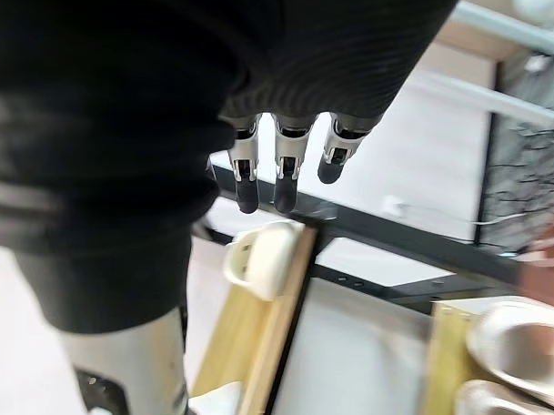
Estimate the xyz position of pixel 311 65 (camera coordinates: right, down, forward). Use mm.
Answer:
(7, -31, 62)

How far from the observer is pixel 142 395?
0.07 meters

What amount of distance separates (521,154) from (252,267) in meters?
1.35

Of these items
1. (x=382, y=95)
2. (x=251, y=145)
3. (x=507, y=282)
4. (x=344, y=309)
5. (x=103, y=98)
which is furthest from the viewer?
(x=344, y=309)

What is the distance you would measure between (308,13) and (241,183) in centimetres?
11.1

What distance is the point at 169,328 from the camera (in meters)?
0.07

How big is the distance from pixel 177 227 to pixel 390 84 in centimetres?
6.2

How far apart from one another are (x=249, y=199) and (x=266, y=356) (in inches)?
7.54

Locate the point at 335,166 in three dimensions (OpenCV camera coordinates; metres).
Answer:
(0.032, -0.022, 0.152)

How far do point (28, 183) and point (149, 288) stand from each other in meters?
0.03

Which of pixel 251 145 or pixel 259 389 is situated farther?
pixel 259 389

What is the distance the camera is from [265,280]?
273 millimetres

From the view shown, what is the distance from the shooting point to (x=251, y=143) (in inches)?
5.00

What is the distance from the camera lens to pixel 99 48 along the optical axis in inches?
1.47

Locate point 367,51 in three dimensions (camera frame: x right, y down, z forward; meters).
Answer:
(0.019, -0.033, 0.060)

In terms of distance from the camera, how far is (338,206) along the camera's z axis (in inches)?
11.77

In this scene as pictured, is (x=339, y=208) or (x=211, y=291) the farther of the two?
(x=211, y=291)

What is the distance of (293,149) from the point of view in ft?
0.44

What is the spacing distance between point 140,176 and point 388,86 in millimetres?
62

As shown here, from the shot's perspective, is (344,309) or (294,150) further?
(344,309)

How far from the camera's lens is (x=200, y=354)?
1.621 feet

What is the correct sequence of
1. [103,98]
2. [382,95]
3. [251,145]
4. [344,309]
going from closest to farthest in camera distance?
[103,98], [382,95], [251,145], [344,309]

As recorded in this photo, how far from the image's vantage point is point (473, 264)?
272 mm
